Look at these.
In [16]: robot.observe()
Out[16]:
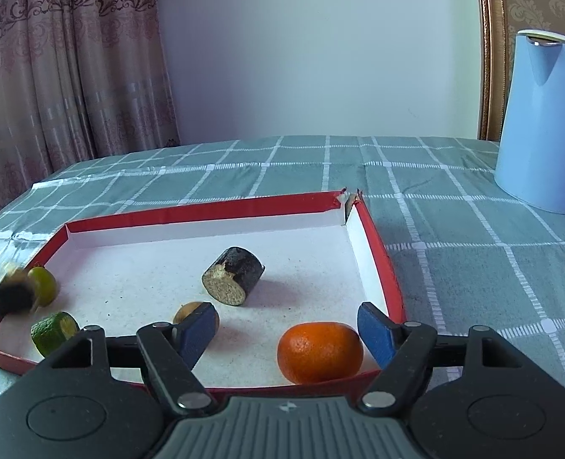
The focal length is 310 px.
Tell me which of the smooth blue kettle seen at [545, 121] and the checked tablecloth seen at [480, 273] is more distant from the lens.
smooth blue kettle
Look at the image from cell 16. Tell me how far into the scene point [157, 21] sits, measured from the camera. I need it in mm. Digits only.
1071
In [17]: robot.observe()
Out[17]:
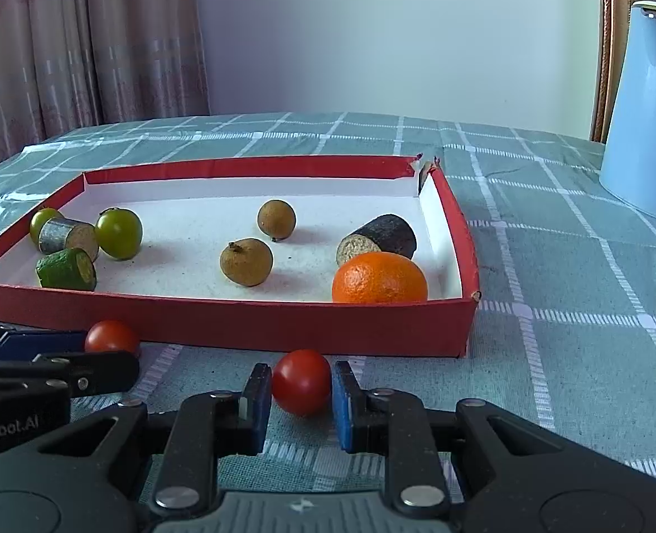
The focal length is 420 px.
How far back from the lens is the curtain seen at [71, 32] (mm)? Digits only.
805
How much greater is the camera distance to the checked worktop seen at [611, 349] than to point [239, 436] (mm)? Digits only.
100
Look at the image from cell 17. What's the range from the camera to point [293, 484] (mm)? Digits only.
136
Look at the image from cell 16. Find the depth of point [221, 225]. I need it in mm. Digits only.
304
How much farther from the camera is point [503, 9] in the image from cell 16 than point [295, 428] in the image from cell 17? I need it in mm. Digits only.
387
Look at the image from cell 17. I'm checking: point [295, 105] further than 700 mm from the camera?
yes
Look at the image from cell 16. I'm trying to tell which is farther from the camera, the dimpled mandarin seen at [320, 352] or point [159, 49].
point [159, 49]
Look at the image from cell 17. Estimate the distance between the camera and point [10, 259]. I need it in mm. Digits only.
251
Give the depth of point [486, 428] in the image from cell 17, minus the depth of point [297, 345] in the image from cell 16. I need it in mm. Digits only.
-72
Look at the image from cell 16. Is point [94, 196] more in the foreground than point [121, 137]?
yes
